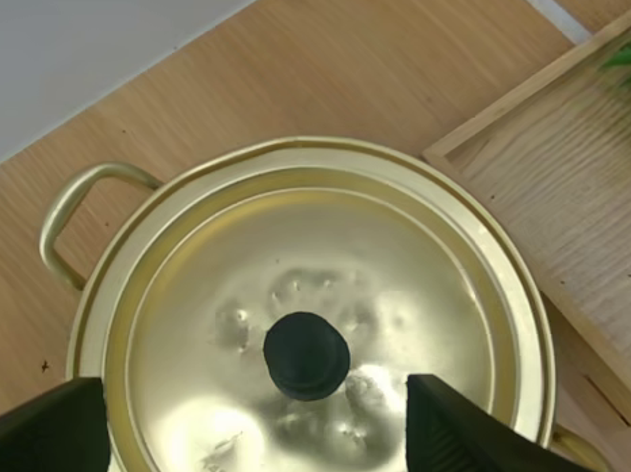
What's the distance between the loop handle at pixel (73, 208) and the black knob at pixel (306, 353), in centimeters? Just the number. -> 10.4
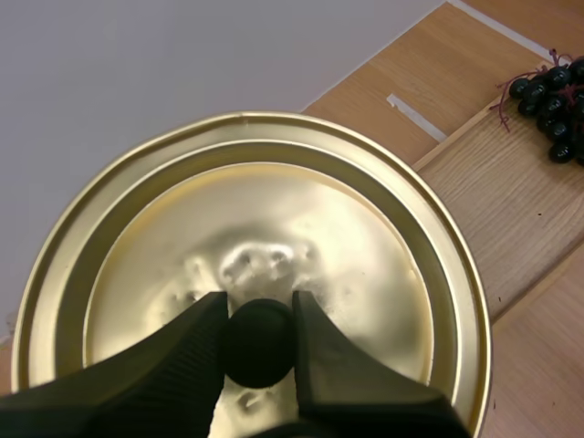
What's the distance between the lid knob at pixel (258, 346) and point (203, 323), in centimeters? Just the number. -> 2.2
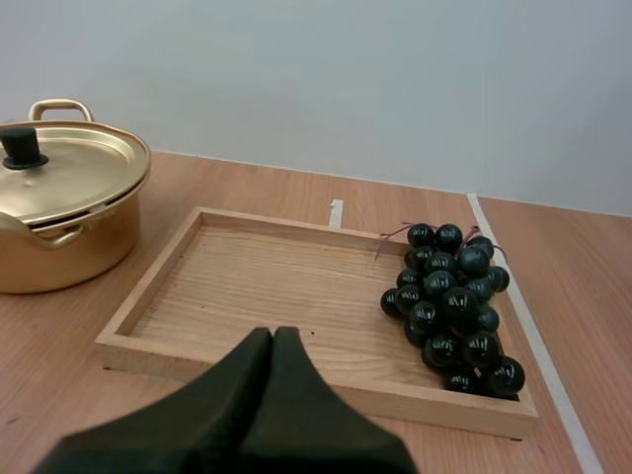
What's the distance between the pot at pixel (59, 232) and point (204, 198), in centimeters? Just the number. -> 17.5
